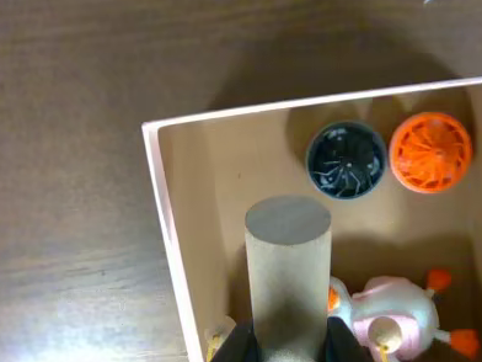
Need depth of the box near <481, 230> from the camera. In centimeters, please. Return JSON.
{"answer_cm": 28.6}

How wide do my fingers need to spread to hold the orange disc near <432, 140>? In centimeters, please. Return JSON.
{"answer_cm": 5.2}

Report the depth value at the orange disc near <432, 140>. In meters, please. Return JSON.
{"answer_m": 0.254}

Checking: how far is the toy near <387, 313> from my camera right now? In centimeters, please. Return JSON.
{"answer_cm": 25.9}

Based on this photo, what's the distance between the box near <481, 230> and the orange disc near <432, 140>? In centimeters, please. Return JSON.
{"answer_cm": 8.2}

